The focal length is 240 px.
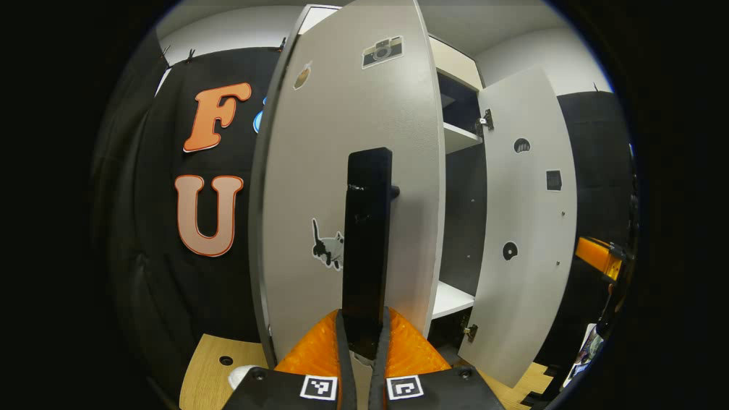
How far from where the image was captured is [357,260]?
0.111 metres

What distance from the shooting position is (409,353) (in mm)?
78

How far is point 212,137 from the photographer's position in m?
0.322

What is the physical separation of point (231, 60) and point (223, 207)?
1.158ft

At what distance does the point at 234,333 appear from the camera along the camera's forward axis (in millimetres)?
336

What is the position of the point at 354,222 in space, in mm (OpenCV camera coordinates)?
(-5, 10, 113)

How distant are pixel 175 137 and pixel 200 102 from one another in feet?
0.293

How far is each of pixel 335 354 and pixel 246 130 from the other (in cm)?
39.7

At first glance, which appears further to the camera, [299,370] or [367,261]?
[367,261]

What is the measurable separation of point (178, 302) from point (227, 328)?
0.117 m

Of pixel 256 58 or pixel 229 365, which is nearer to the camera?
pixel 229 365

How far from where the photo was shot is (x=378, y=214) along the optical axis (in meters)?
0.111

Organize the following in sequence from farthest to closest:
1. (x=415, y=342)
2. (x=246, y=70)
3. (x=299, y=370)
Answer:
(x=246, y=70)
(x=415, y=342)
(x=299, y=370)

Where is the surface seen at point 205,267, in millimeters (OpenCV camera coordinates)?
(-282, 124, 323)

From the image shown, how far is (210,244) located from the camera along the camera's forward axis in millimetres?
324

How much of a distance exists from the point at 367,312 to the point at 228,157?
36.1 centimetres

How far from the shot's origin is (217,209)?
0.328 metres

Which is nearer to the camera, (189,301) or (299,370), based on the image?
(299,370)

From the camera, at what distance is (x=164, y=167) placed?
291 millimetres

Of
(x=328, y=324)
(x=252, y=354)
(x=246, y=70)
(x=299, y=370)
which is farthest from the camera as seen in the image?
(x=246, y=70)

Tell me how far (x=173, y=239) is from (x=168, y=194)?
0.093m

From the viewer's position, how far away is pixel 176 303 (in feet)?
0.981

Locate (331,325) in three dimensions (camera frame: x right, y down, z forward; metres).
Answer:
(-0.017, 0.072, 0.105)
